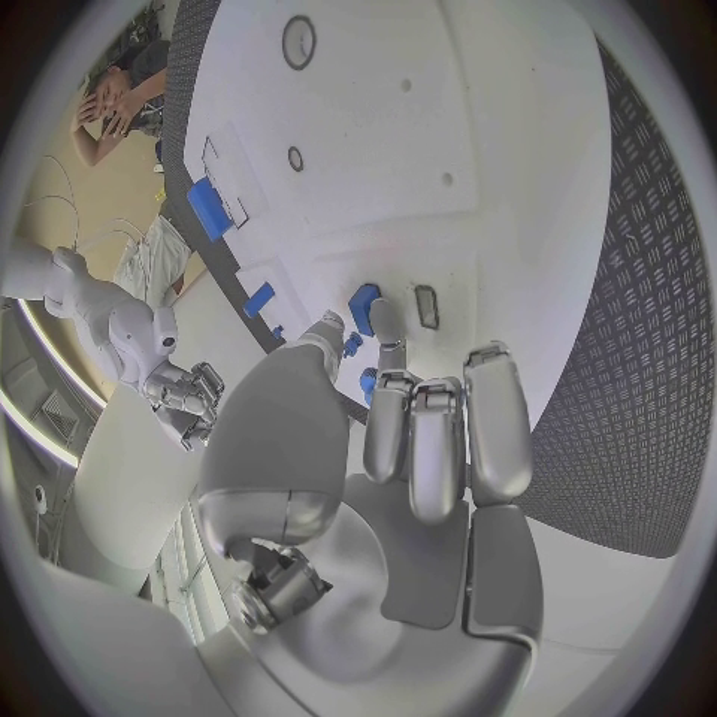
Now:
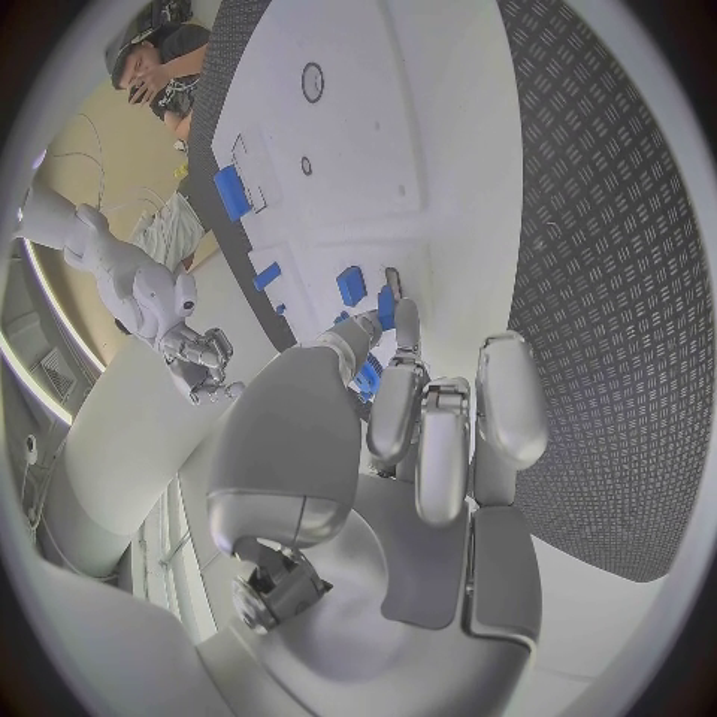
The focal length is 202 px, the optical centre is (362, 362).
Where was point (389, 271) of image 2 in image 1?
[420, 289]
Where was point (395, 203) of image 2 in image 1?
[435, 199]
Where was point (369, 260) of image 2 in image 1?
[392, 276]
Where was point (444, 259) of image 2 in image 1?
[500, 274]
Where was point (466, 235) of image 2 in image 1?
[535, 244]
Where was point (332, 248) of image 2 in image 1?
[337, 263]
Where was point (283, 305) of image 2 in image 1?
[280, 326]
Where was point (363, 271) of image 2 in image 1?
[383, 290]
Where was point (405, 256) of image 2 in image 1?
[447, 270]
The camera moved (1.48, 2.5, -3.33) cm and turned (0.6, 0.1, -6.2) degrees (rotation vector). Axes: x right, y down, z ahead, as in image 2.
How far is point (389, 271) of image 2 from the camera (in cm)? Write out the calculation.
Same point in image 1: (420, 289)
Lens distortion: too large to triangulate
Depth ~ 13.2 cm
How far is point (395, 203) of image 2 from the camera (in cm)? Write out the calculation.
Same point in image 1: (435, 199)
Lens distortion: too large to triangulate
Depth ~ 9.9 cm
